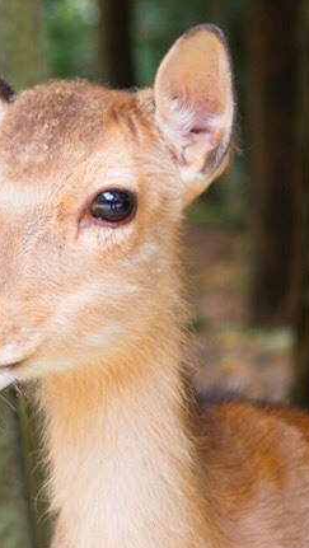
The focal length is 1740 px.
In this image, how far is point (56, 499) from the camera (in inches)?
149

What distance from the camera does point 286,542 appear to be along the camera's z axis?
394 centimetres

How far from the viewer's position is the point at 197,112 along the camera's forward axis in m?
3.81

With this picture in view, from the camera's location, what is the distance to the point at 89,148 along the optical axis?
3.65 metres

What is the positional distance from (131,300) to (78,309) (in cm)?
18

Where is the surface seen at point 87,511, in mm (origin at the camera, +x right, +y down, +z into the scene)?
(-144, 508, 3700)

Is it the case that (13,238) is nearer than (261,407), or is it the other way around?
(13,238)

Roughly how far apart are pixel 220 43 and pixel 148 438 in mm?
835

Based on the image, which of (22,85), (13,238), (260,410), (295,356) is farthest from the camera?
(295,356)

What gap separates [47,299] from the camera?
11.2ft

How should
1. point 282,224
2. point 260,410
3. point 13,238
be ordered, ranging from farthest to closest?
1. point 282,224
2. point 260,410
3. point 13,238

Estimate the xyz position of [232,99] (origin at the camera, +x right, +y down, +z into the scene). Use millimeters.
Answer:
(162, -365, 3702)

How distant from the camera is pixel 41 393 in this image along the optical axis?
3785 millimetres

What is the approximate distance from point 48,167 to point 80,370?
0.43 metres

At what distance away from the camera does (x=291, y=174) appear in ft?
42.6

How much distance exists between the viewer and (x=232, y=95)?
3692 millimetres

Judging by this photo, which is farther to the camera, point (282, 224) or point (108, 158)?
point (282, 224)

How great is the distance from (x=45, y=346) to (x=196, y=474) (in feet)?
1.90

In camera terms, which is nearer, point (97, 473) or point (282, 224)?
point (97, 473)

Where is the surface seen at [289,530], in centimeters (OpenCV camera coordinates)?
(31, 59, 398)

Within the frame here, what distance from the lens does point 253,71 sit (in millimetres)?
12677

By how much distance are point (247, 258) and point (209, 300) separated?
98 centimetres

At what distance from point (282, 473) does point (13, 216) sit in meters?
1.04
